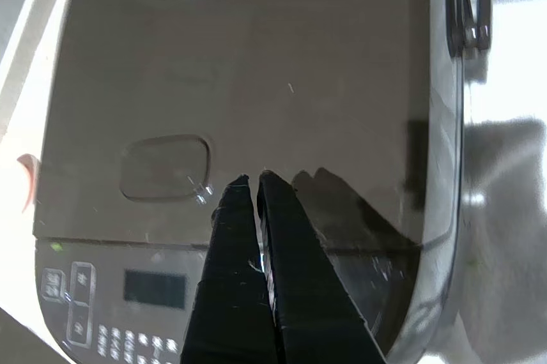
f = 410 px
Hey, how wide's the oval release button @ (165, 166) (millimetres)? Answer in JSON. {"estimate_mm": 34}
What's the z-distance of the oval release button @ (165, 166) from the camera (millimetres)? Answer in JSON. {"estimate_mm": 208}
